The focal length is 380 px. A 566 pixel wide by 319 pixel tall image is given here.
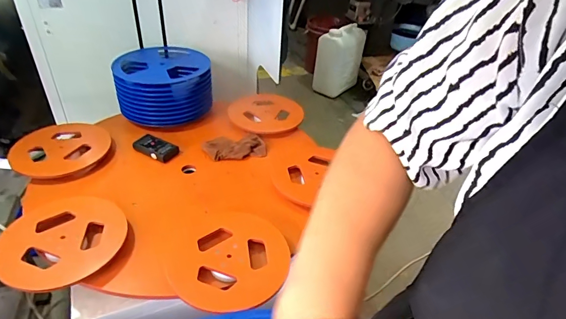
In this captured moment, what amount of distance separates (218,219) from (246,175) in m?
0.215

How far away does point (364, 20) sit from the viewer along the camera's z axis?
9.024 feet

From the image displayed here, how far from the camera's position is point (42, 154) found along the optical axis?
1150mm

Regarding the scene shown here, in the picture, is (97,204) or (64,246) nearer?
(64,246)

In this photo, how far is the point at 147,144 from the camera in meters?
1.227

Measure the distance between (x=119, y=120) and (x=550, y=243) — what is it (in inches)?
56.00

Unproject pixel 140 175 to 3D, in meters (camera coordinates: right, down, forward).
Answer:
(-0.422, 0.049, 1.138)

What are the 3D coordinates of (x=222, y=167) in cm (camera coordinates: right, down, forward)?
(-18.7, 2.6, 119.3)

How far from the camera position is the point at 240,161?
4.004 feet

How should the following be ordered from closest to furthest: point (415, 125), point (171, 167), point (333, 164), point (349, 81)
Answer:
1. point (415, 125)
2. point (333, 164)
3. point (171, 167)
4. point (349, 81)

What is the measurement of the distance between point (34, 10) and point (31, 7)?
1.3 cm

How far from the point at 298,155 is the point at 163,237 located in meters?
0.481

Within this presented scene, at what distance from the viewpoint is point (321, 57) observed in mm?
2403

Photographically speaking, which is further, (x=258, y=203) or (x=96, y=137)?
(x=96, y=137)

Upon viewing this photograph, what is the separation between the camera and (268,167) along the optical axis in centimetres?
118.4

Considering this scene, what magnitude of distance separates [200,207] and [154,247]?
0.165 meters

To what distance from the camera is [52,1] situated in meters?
1.329

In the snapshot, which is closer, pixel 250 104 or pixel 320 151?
pixel 320 151

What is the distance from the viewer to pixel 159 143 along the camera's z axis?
1236 millimetres

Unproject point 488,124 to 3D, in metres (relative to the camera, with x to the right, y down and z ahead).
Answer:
(0.142, -0.024, 0.266)

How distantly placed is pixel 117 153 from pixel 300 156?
573 mm

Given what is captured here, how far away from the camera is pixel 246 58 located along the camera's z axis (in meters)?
1.777

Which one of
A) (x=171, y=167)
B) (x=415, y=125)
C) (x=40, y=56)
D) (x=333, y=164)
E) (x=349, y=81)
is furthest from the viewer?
(x=349, y=81)
